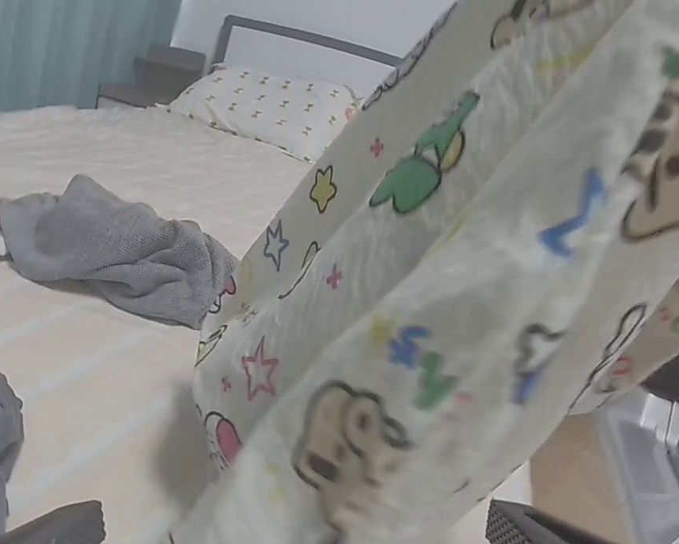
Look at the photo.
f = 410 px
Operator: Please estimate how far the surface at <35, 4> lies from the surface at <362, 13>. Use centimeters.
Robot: 121.6
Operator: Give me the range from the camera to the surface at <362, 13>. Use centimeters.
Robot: 146.7
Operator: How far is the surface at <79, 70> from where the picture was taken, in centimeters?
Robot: 140.4
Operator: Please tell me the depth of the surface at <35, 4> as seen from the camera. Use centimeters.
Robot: 107.1
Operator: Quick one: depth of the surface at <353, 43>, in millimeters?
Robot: 1512
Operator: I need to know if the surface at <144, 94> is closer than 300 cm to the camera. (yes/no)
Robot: yes
